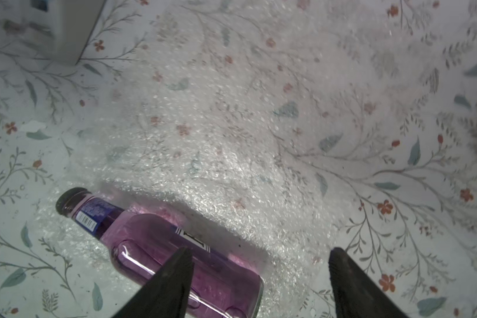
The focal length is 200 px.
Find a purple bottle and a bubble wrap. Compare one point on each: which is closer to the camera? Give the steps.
Purple bottle: pixel (141, 238), depth: about 18.0 cm
Bubble wrap: pixel (189, 131), depth: about 23.1 cm
Compare the depths: 18.0 < 23.1
Closer: purple bottle
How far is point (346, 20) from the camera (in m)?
0.24
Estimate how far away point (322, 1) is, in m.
0.24
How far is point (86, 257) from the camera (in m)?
0.23
